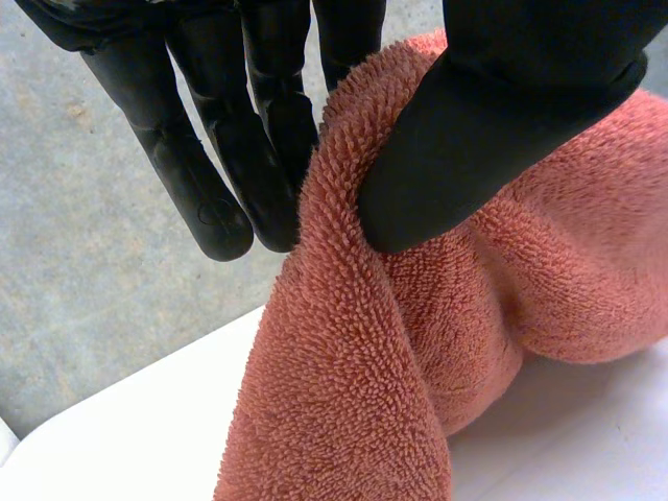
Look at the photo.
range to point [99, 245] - 0.646 m
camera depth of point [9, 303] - 0.618 m
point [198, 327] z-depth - 0.717 m
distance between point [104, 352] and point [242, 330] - 0.231 m
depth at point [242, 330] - 0.681 m
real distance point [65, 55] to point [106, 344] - 0.446 m
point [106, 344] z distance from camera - 0.673 m
